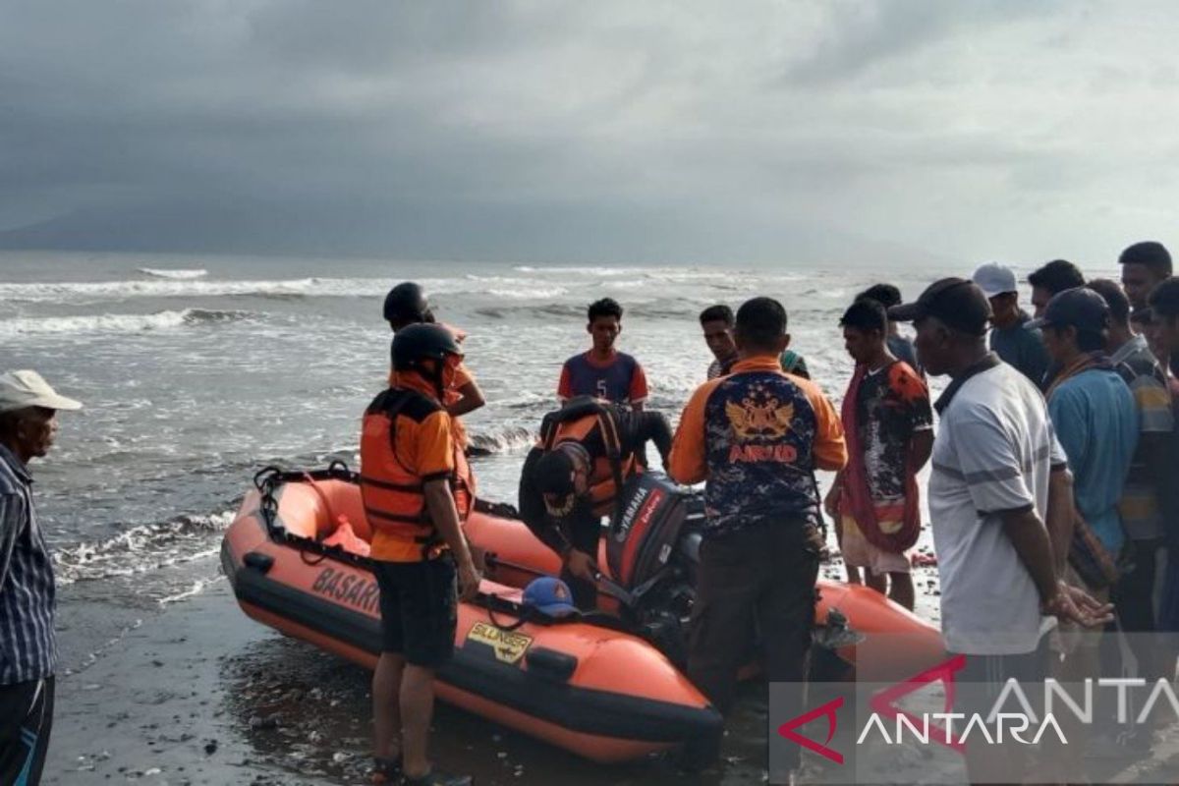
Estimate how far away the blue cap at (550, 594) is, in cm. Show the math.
Edge pixels: (521, 600), (573, 600)
Real size ~ 22.6 cm
Size in pixels = 573 - 521 = 52 px
Focal length ~ 1050 px
Depth = focal length * real size / size in pixels = 1050 * 22.6 / 52 = 456.3 cm
